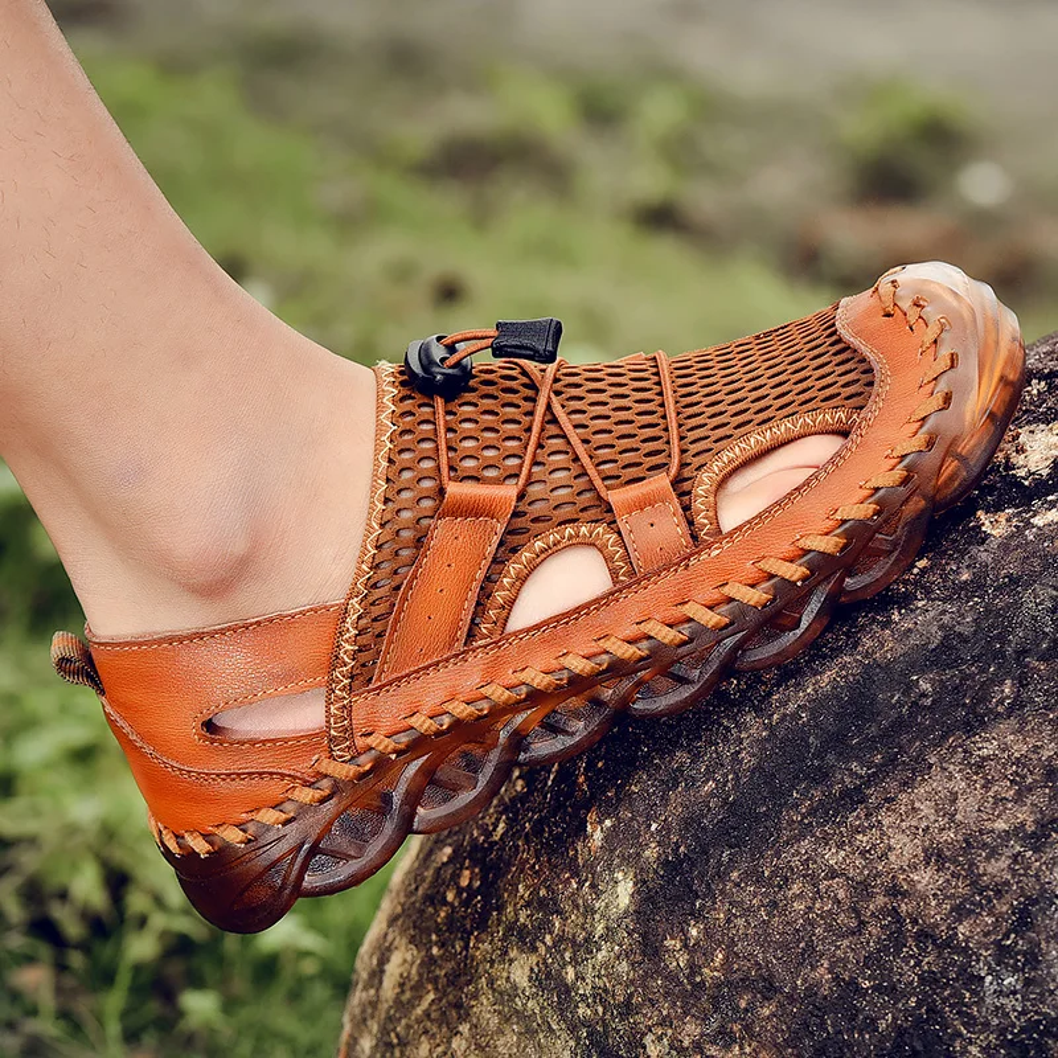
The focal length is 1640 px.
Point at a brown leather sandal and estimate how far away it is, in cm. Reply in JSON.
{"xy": [516, 516], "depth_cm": 48.5}
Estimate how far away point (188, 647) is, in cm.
47.8
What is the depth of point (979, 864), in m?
0.421
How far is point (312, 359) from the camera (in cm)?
50.8
